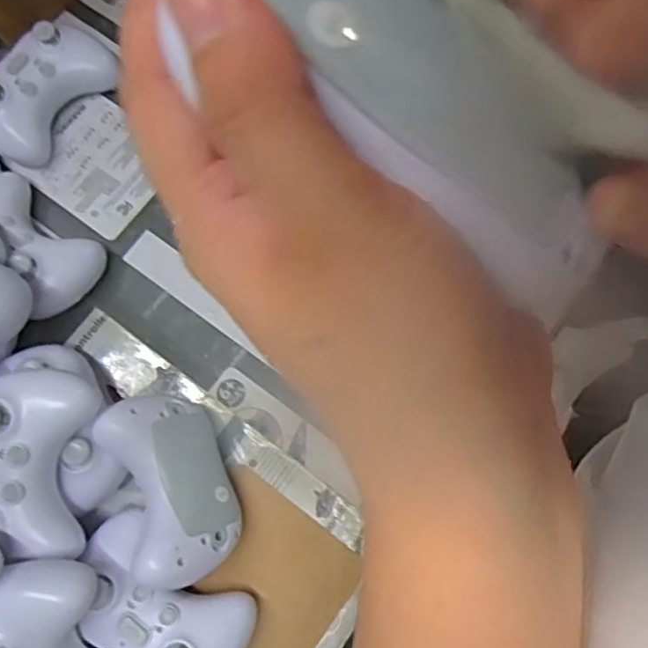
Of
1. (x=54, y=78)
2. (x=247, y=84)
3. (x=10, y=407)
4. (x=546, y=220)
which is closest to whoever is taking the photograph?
(x=247, y=84)

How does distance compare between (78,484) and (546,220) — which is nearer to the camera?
(546,220)

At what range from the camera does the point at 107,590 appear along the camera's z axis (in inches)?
14.48

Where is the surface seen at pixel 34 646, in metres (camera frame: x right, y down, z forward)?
(-0.148, 0.165, 0.332)

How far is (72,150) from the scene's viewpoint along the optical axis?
0.50 metres

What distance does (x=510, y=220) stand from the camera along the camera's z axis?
11.7 cm

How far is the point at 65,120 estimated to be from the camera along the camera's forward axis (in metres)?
0.49

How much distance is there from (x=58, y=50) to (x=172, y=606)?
1.303ft

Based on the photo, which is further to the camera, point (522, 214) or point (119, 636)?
point (119, 636)

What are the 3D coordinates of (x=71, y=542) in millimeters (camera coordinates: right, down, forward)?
(-144, 125, 368)

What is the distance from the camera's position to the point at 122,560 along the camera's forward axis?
379 mm

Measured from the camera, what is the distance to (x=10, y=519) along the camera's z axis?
35.7 cm

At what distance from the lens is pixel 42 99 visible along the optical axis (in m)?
0.47

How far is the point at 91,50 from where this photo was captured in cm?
48.6

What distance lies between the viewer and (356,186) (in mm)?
104

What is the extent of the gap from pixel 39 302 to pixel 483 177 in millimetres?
393

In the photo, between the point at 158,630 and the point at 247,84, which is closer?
the point at 247,84

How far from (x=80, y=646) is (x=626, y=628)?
32.9 cm

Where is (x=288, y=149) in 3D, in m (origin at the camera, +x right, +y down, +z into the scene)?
(-0.006, -0.028, 0.101)

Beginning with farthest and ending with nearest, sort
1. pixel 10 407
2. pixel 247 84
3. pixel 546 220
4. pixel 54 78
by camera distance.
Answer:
1. pixel 54 78
2. pixel 10 407
3. pixel 546 220
4. pixel 247 84

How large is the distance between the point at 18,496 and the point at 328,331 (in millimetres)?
315

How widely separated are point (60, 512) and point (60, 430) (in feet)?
0.16

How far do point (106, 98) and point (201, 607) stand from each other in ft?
1.25
